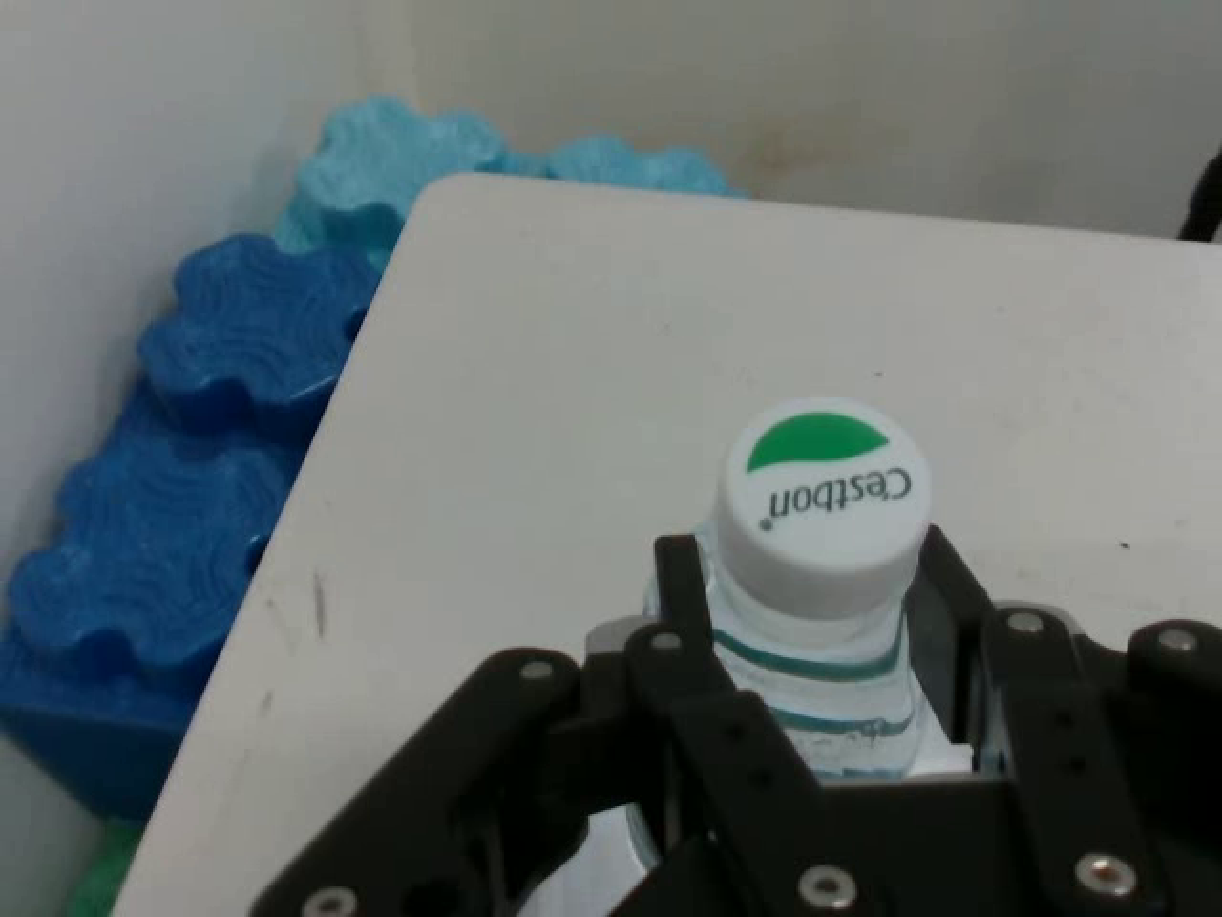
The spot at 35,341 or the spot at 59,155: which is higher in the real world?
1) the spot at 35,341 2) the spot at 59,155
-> 2)
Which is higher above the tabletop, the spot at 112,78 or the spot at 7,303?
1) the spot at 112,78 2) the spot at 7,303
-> 1)
